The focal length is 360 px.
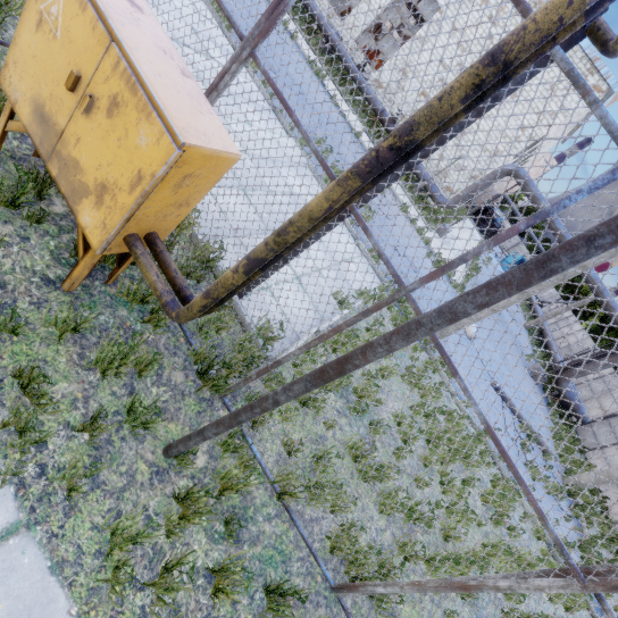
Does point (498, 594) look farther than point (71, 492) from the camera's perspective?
Yes

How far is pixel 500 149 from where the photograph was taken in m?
23.9

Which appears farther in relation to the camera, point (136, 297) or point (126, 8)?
point (136, 297)

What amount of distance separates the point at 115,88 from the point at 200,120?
23.1 inches

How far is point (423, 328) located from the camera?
201 cm

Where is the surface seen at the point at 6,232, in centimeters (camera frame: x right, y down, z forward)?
(-277, -70, 317)

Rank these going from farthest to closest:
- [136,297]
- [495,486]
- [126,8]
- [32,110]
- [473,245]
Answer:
[473,245] > [495,486] > [136,297] > [32,110] > [126,8]

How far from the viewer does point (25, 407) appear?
269cm

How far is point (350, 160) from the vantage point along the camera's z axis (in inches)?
579

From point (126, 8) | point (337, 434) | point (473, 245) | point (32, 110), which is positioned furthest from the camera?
point (473, 245)

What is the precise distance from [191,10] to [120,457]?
37.3 feet

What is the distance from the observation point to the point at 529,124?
22.9m

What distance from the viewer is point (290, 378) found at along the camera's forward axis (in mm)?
5247

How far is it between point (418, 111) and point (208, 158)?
1483 mm

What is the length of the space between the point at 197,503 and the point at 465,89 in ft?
11.4

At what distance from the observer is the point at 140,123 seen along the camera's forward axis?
2.36m

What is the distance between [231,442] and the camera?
3.73 m

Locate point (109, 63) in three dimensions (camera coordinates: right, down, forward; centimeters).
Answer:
(-135, -167, 236)

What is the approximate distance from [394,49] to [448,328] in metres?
42.7

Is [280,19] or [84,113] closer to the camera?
[84,113]

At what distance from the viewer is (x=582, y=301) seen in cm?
3079

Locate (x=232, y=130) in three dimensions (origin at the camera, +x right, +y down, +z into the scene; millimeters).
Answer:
(-1694, -3918, 7783)

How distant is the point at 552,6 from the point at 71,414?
3.86 m
